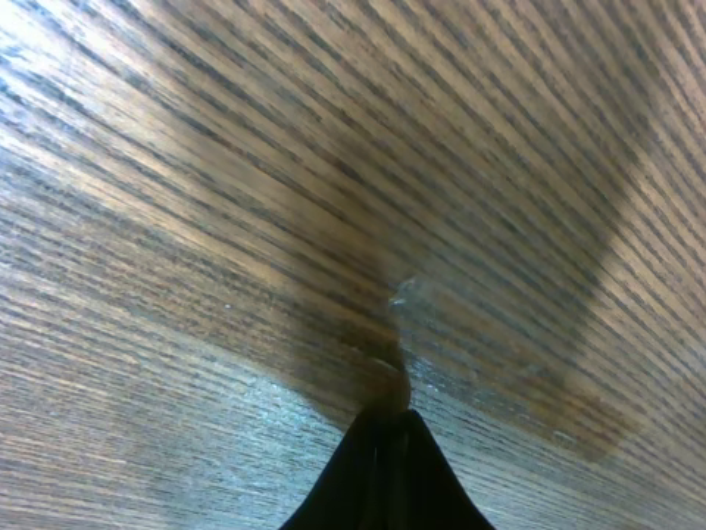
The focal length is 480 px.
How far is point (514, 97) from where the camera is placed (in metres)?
0.064

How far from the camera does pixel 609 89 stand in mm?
66

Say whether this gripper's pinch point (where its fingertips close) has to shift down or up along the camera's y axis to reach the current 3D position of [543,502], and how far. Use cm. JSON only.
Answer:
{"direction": "down", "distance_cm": 3.3}

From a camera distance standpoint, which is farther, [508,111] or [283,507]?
[283,507]

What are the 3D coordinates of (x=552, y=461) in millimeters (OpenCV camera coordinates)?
(51, 50, 118)

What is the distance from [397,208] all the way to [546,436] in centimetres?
7.6

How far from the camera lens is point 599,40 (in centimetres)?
6.2

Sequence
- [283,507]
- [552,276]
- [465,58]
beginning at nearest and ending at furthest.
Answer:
[465,58], [552,276], [283,507]

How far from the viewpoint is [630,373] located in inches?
4.08

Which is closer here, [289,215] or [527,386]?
[289,215]

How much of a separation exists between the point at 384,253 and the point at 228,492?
0.202ft

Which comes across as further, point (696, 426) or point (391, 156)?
point (696, 426)

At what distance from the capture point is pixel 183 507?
98mm

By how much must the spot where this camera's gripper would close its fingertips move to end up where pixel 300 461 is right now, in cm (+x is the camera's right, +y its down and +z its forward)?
(-1.7, 0.6, 0.2)

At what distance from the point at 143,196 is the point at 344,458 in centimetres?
4.6

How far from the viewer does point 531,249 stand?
7.9 cm

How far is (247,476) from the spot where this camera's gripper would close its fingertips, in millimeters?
29

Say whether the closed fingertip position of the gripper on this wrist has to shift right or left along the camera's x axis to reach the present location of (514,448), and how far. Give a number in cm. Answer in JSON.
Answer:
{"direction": "right", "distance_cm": 3.2}

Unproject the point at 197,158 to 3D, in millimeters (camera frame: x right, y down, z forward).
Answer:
(-19, -13, 61)

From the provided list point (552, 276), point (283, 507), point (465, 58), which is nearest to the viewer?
point (465, 58)

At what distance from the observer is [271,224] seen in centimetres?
6.8

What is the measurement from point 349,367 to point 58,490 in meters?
0.056

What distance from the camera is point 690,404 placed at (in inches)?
4.60

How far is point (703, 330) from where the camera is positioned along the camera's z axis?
10.1 cm

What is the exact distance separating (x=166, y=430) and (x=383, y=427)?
3.8 centimetres

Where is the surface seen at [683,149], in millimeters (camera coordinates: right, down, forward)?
(54, -19, 74)
